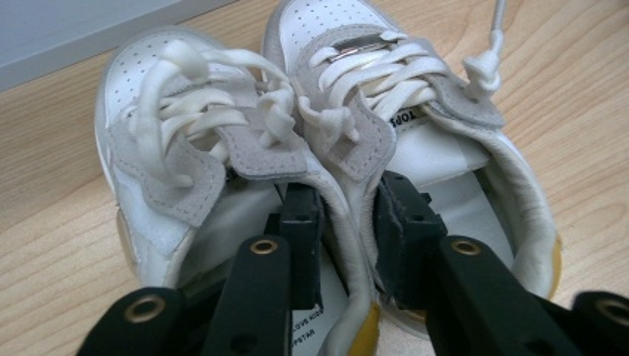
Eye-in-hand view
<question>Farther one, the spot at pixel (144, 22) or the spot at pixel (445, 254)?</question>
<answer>spot at pixel (144, 22)</answer>
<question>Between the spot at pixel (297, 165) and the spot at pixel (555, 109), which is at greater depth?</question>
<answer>spot at pixel (555, 109)</answer>
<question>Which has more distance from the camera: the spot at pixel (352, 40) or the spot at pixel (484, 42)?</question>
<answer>spot at pixel (484, 42)</answer>
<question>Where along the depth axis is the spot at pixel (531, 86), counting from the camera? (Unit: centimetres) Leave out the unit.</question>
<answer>17.4</answer>
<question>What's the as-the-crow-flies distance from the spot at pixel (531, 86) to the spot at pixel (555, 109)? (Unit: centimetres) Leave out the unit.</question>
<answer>1.7</answer>
